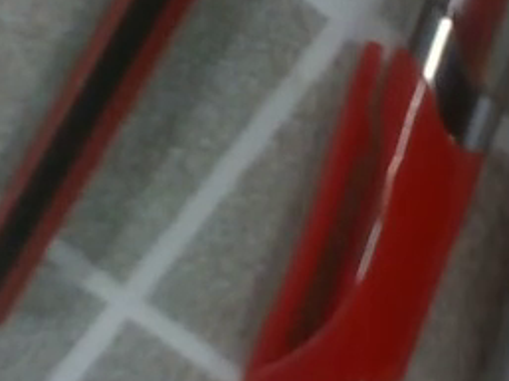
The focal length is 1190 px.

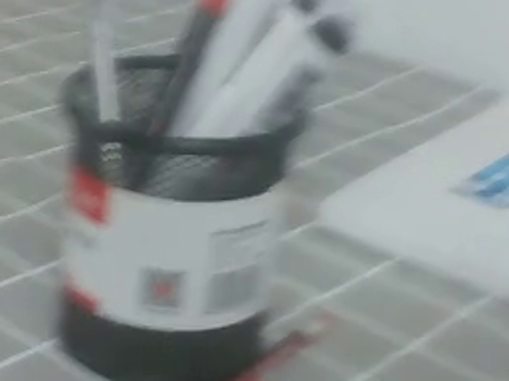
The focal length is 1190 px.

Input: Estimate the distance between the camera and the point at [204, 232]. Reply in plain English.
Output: Somewhere near 43.5 cm.
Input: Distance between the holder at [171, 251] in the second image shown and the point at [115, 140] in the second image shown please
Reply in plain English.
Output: My estimate is 4.6 cm.
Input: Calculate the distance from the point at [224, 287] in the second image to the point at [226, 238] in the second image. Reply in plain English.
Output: roughly 2.0 cm
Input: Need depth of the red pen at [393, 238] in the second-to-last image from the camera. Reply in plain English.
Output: The depth is 13.7 cm.
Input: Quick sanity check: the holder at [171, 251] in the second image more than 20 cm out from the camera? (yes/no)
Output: Yes
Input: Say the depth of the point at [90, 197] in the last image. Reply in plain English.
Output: 44.2 cm, roughly.
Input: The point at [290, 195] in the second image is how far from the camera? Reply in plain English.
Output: The point at [290, 195] in the second image sits about 65.0 cm away.
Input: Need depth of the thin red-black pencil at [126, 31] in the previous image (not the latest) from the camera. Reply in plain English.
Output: That's 13.3 cm.
